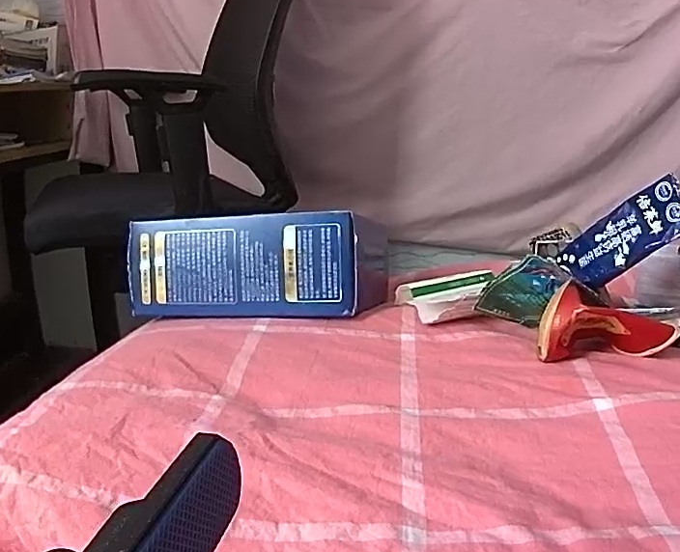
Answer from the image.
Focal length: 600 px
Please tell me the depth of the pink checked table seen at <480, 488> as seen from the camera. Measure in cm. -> 23.8
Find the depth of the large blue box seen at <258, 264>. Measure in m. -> 0.425
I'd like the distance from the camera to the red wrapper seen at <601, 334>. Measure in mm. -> 336
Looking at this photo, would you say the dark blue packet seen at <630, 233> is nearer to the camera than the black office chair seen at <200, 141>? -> Yes
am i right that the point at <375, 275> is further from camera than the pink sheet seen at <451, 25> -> No
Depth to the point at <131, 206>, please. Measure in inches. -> 34.0
